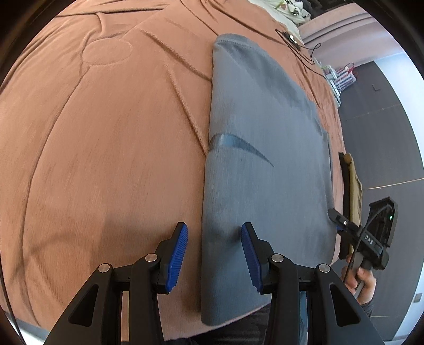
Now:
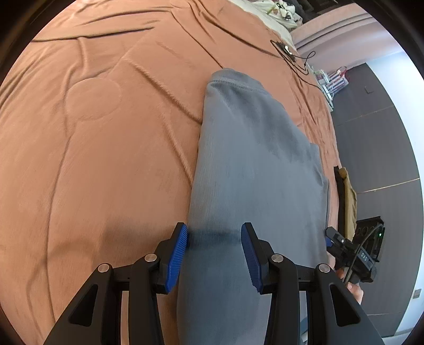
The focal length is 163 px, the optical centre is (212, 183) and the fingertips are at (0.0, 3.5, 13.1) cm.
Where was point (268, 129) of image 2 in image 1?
[268, 78]
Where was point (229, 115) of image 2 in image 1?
[234, 64]
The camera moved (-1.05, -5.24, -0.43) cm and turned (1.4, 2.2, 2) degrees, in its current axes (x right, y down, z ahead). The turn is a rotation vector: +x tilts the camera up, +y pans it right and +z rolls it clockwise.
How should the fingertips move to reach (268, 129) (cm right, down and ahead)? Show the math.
Match in image 1: (268, 78)
Lens distortion: too large to triangulate
Estimated depth ≈ 19.2 cm
Right of the camera ≈ 7.2 cm
Down from the camera ≈ -7.0 cm
Offset = (right, down, depth) - fingertips = (7.2, -7.0, 19.2) - (0.0, 3.5, 13.1) = (7.2, -10.5, 6.1) cm
Between the fingers? no
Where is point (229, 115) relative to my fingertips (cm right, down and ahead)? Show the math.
Match in image 1: (234, 64)
Lens distortion: too large to triangulate
Estimated depth ≈ 15.9 cm
Right of the camera ≈ 1.8 cm
Down from the camera ≈ -7.1 cm
Offset = (right, down, depth) - fingertips = (1.8, -7.1, 15.9) - (0.0, 3.5, 13.1) = (1.8, -10.6, 2.8) cm
Between the fingers? no
